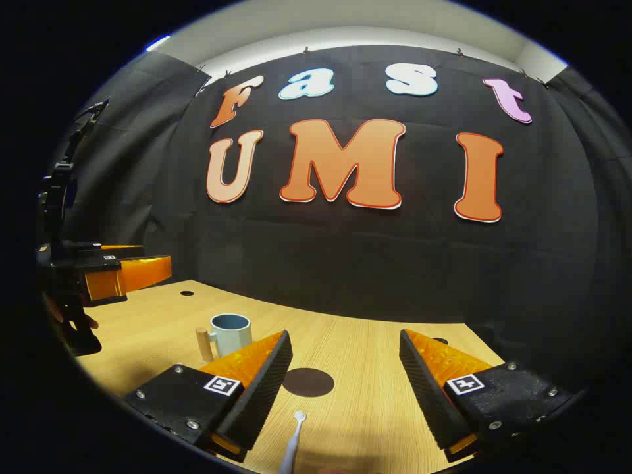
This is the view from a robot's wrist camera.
**Can you estimate how far the cup seen at (230,334) is from the coaster seen at (307,382)? Answer in mm. Answer in JSON.**
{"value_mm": 155}

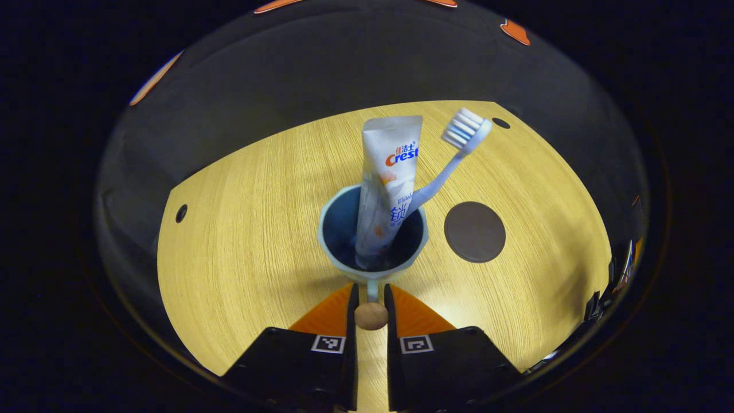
**Can you estimate how far point (297,327) is from point (338,346)? Answer in mm. Answer in JSON.**
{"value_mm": 30}

